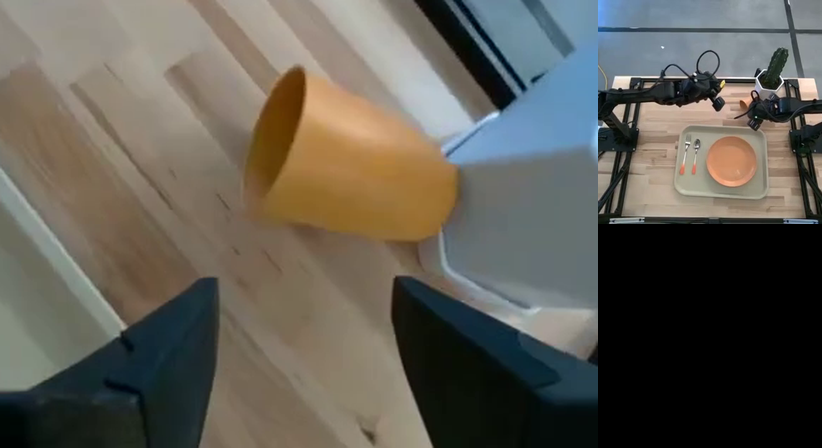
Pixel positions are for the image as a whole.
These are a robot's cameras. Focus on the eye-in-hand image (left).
Does the end effector have to travel left to line up with the orange cup located at (352, 173)?
No
what depth is the orange cup located at (352, 173) at
Give it in cm.
21.8
